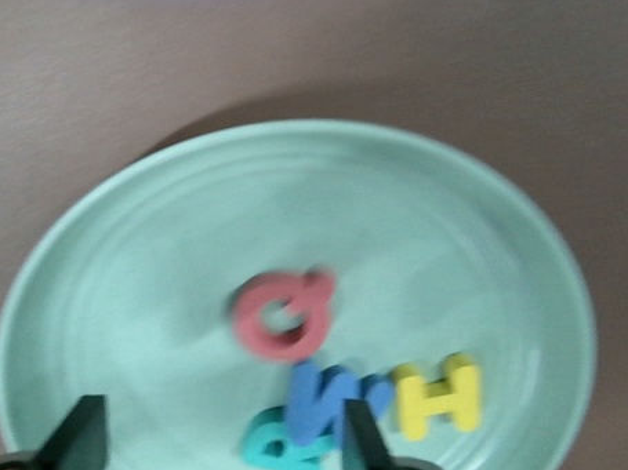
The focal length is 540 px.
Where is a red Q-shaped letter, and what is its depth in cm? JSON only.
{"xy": [304, 294], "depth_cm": 18.3}
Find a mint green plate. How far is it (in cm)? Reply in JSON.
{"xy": [449, 263], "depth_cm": 18.6}
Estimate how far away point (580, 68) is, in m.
0.166
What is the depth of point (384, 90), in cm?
16.7
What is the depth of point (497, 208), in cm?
16.0
